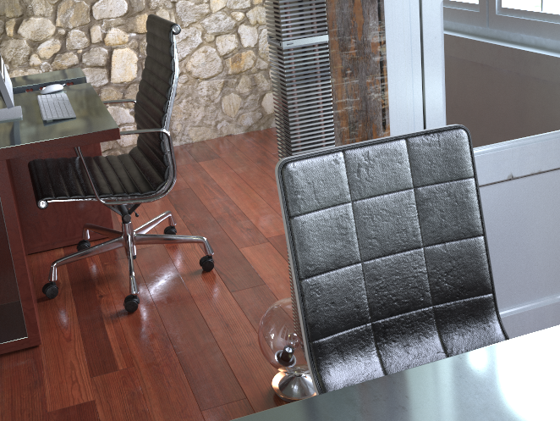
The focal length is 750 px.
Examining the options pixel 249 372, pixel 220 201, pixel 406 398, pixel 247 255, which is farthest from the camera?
pixel 220 201

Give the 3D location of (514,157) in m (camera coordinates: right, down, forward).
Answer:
(0.62, -0.14, 2.03)

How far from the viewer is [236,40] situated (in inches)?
185

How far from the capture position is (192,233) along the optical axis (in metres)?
3.47

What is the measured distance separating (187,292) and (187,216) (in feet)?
2.56

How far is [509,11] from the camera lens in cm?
189

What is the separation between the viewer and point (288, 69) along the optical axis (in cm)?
171

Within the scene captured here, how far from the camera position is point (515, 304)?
222cm

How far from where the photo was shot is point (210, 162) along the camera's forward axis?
441 centimetres

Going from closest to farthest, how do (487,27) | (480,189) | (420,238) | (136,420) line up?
(420,238), (487,27), (480,189), (136,420)

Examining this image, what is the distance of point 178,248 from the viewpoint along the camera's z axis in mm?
3326

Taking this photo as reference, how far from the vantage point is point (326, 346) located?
4.96ft

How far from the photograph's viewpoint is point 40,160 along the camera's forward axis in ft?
10.1

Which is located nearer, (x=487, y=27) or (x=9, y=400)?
(x=487, y=27)

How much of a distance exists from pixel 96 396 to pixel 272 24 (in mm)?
1320

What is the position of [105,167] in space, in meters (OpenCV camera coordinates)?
(-0.72, -0.18, 3.04)

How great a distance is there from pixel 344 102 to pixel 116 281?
1622mm

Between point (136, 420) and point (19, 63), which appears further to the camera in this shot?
point (19, 63)

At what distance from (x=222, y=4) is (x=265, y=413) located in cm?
379

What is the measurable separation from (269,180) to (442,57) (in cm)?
224

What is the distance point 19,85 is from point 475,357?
2.67 m

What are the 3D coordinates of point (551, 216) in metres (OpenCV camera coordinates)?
(0.76, 0.01, 2.16)

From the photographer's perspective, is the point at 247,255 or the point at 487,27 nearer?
the point at 487,27
